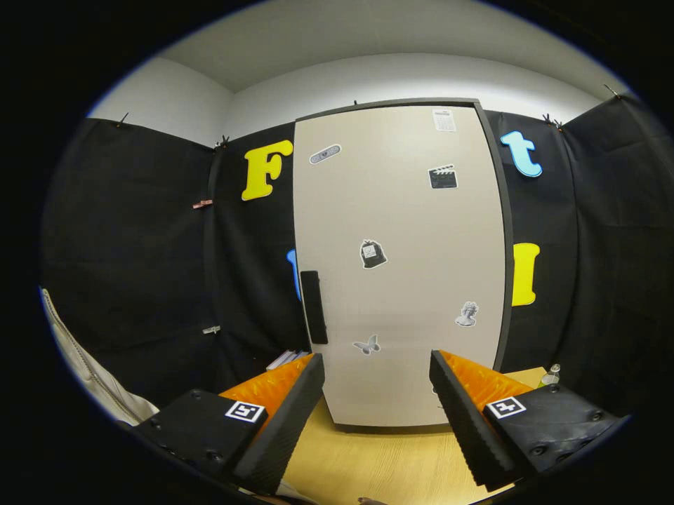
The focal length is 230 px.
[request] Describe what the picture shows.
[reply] A fisheye view shows a gripper with black and orange fingers in front of a pale, dark-edged panel with stickers on it, standing on a wooden surface with black cloth and colourful letters behind.
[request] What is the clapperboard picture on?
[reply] The pale, dark-edged panel
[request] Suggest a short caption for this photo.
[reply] Gripper facing a sticker-covered pale panel
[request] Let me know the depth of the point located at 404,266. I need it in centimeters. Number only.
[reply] 29.5
